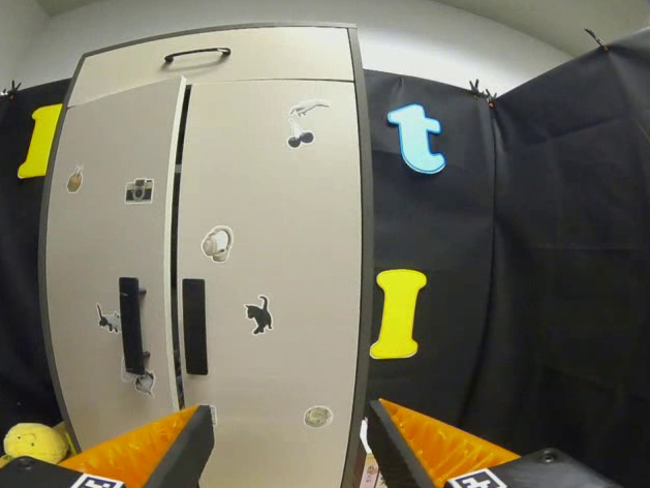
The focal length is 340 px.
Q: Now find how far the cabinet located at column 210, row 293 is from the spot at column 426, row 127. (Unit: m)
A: 1.017 metres
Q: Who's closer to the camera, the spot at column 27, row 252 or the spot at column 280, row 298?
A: The spot at column 280, row 298
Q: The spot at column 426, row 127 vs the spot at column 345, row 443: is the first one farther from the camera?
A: Yes
